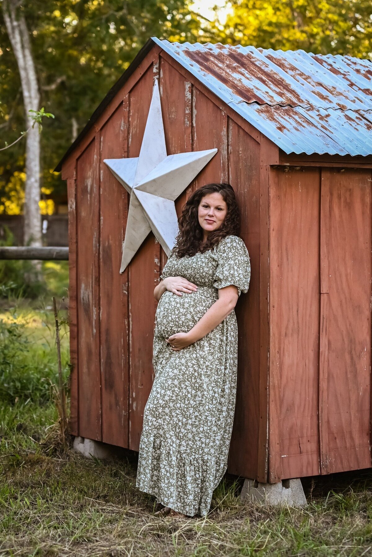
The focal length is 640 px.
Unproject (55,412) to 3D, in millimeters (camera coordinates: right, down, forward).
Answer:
(-1310, 1348, 6426)

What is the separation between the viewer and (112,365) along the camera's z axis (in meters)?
5.27

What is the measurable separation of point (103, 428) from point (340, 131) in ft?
10.0

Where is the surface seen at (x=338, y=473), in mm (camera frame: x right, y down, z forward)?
(1204, 1539, 5043)

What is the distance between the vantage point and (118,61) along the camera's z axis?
64.7 feet

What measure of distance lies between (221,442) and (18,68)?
17.3 m

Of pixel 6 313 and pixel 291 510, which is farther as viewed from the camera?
pixel 6 313

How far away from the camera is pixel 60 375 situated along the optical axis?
229 inches

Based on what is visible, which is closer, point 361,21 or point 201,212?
point 201,212

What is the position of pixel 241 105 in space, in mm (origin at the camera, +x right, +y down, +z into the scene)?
(365, -1130, 4172)

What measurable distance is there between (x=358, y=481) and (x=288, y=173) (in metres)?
2.39

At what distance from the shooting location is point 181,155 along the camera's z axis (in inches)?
182

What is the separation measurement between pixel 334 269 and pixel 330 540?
1686 millimetres

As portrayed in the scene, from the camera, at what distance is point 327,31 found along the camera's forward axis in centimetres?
1764

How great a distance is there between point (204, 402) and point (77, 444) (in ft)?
6.67

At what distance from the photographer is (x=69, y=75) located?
66.7 ft

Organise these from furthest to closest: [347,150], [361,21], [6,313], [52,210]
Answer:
[52,210] → [361,21] → [6,313] → [347,150]

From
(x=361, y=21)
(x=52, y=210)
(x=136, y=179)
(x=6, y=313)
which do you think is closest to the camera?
(x=136, y=179)

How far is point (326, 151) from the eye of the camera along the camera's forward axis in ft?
12.8

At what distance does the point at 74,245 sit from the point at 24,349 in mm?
2356

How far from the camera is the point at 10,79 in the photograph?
66.0ft

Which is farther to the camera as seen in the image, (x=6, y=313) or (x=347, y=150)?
(x=6, y=313)

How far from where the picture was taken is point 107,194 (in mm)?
5281
